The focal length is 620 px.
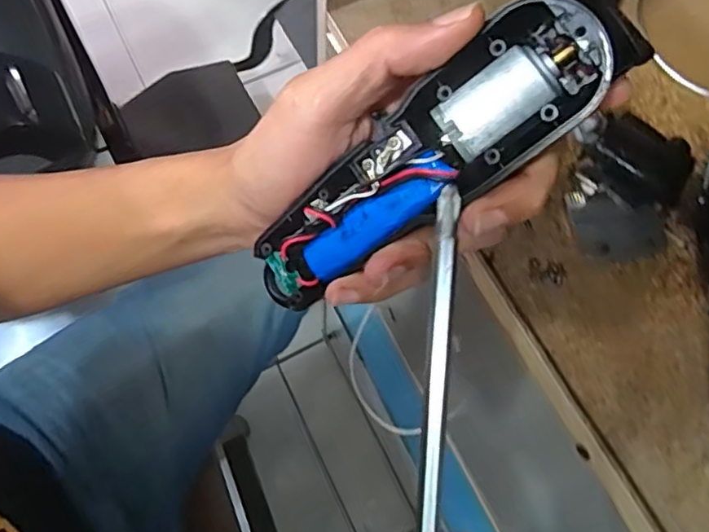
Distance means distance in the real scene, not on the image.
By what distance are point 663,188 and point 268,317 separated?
466 millimetres

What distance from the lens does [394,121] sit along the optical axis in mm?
226

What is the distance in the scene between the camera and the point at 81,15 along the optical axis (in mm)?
1426

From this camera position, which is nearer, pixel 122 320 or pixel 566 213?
pixel 566 213

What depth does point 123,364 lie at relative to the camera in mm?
570

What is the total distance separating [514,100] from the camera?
0.204 m

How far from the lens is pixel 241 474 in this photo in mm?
971

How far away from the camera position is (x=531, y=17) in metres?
0.198

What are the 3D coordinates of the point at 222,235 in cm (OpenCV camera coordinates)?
(-6.2, -1.5, 28.7)

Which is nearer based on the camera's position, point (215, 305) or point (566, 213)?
point (566, 213)

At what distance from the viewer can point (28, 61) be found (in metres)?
0.829

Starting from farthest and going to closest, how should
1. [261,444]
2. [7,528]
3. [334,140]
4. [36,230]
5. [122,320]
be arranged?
[261,444] > [122,320] > [7,528] > [36,230] > [334,140]

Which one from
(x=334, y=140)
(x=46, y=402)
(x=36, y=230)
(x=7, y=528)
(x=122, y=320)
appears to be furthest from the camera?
(x=122, y=320)

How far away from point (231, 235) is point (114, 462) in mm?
326

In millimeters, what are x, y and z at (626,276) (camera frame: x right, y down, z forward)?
(136, 5, 316)

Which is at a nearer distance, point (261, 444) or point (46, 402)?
point (46, 402)

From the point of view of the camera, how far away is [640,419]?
0.293 metres

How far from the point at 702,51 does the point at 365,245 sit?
0.239m

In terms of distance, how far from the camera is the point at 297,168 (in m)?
0.229

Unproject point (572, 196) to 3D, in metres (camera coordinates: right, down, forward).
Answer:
(0.115, -0.037, 0.328)

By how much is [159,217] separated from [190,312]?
33.9 cm

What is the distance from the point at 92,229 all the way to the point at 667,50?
0.329 metres

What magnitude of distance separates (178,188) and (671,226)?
0.821ft
